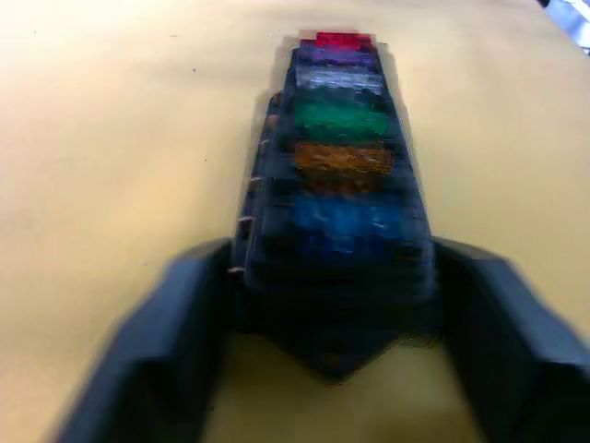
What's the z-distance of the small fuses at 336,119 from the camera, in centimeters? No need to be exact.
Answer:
approximately 10 cm
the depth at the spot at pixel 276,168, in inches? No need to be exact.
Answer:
approximately 4 in
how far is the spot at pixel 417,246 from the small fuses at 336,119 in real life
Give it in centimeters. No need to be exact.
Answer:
approximately 5 cm
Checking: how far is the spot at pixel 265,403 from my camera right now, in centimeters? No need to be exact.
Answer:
approximately 8 cm
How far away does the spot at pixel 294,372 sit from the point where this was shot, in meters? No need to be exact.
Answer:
approximately 0.08 m
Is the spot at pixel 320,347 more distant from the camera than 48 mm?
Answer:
yes
